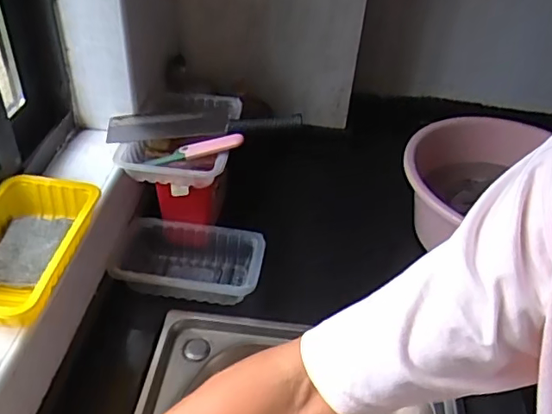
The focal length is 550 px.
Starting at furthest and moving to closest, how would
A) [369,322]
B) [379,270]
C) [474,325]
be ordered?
[379,270] → [369,322] → [474,325]

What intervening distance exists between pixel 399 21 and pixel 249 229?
583 mm

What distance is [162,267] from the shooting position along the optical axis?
877 mm

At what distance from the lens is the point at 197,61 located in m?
1.01

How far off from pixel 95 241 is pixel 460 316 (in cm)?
66.0

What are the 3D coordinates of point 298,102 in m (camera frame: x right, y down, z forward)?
(0.049, -0.225, 1.179)

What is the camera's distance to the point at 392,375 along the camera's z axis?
32.6 cm

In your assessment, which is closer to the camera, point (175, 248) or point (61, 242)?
point (61, 242)

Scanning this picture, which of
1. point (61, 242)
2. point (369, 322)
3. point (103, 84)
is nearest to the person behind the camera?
point (369, 322)

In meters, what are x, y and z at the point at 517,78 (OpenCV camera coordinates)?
(0.484, -0.256, 1.101)

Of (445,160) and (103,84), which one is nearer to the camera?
(103,84)

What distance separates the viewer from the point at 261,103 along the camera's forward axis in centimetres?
109.1

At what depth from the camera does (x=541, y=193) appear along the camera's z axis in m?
0.29

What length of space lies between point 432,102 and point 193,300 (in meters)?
0.70

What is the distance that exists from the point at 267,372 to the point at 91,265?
1.838 ft

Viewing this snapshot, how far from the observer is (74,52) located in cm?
78.3

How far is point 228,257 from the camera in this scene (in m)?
0.86

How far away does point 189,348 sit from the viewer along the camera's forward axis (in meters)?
0.77

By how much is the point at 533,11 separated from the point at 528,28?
3.3 cm

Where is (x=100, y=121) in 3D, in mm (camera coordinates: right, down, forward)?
(-277, -135, 868)

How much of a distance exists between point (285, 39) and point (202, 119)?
32.9cm

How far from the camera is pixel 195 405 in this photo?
1.210 ft

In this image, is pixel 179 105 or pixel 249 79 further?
pixel 249 79
